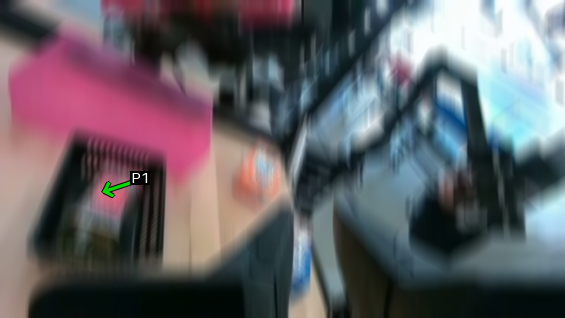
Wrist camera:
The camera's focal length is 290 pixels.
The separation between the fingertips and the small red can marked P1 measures 26.7 cm.
